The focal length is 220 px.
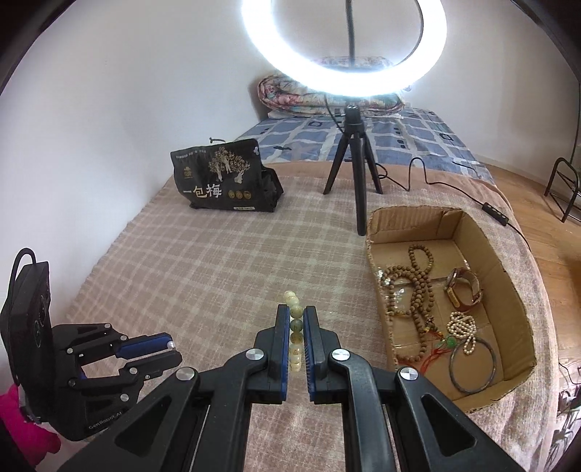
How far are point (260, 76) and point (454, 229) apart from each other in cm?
125.1

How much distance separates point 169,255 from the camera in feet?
1.265

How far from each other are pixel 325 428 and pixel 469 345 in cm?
18.8

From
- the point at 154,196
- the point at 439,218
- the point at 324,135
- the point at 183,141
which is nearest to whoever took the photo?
the point at 439,218

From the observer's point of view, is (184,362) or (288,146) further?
(288,146)

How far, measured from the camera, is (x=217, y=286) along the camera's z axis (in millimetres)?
320

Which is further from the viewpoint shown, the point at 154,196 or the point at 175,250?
the point at 154,196

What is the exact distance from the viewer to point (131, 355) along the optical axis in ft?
0.486

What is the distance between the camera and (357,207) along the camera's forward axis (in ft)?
1.135

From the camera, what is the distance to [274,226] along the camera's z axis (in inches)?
15.44

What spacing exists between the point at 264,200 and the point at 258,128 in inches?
30.86

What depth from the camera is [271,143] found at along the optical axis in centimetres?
75.1

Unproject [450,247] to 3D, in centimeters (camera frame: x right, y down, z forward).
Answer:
(24.8, -0.8, 28.6)

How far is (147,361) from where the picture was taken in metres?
0.140

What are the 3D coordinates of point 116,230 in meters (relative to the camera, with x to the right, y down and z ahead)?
(-0.488, -0.063, 0.479)

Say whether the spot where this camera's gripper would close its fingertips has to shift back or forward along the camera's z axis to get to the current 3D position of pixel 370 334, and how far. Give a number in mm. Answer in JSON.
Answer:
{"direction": "forward", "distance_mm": 104}

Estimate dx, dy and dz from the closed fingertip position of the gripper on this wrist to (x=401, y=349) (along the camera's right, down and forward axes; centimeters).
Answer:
(11.8, 7.0, 7.8)

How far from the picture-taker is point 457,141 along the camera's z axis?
0.655 metres

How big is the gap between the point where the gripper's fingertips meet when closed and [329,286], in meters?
0.168

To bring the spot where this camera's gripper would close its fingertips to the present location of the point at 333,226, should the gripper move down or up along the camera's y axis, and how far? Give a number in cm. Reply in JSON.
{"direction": "up", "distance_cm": 8.1}

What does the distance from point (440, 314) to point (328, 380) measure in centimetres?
23.2

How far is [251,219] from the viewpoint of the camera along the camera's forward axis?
418mm

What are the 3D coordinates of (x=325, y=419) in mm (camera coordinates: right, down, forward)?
(34, 169, 179)

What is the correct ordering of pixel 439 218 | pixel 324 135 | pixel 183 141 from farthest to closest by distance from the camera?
pixel 324 135 > pixel 183 141 > pixel 439 218

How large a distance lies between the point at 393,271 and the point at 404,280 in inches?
0.73

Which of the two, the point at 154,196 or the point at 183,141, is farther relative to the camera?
the point at 183,141

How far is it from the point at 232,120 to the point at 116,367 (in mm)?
1011
